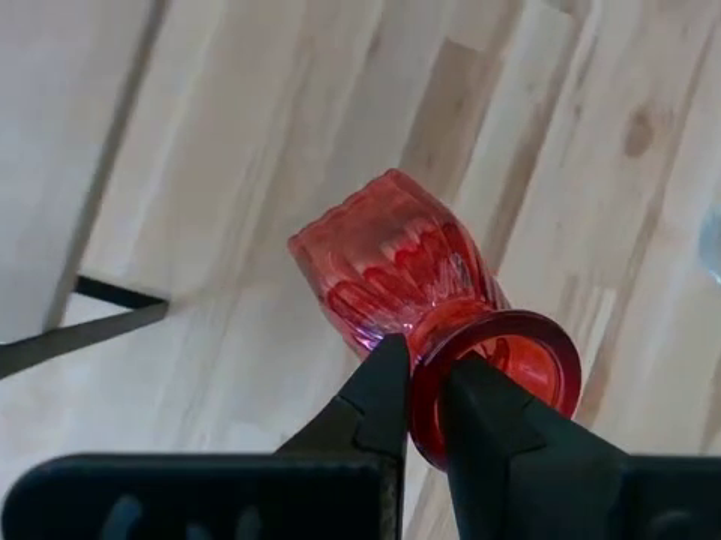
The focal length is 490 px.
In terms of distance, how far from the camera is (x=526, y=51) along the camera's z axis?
1.054 feet

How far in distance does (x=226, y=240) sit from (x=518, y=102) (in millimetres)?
212

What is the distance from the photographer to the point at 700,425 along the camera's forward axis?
34.1 cm

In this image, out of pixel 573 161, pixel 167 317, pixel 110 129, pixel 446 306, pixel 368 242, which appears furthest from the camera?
pixel 573 161

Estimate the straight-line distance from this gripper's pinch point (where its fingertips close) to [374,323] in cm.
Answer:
1.7

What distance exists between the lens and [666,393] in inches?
13.30

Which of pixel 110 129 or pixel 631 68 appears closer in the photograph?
pixel 110 129

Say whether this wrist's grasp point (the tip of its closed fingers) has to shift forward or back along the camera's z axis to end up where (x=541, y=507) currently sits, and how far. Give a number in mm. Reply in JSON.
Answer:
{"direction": "back", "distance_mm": 59}

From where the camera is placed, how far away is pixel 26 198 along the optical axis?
0.156 meters

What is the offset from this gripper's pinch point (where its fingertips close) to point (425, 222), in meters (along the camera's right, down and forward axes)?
(0.003, -0.033, 0.024)

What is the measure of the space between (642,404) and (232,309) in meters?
0.292

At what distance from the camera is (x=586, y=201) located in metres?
0.328

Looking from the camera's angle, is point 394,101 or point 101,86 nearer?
point 101,86

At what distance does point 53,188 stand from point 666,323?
14.53 inches

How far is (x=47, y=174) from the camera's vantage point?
15.7 centimetres

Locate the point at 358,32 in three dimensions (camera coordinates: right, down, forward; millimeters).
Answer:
(-1, -152, 310)

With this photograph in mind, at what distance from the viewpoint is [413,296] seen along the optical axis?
0.117m

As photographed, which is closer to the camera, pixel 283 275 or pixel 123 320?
pixel 123 320

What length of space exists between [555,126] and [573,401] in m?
0.275

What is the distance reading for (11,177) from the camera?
0.156 meters

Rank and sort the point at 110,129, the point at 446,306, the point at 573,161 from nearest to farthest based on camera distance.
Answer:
the point at 446,306
the point at 110,129
the point at 573,161

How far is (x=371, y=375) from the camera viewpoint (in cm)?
8.2

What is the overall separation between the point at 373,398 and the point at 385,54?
28.7cm

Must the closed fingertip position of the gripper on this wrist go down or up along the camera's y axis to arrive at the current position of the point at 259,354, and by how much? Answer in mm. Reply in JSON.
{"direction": "down", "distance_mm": 33}

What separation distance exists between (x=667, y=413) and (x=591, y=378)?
67 mm

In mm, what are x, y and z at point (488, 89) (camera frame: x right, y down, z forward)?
(86, -120, 319)

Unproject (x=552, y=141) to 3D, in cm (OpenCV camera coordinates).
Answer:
(13.0, -8.7, 32.5)
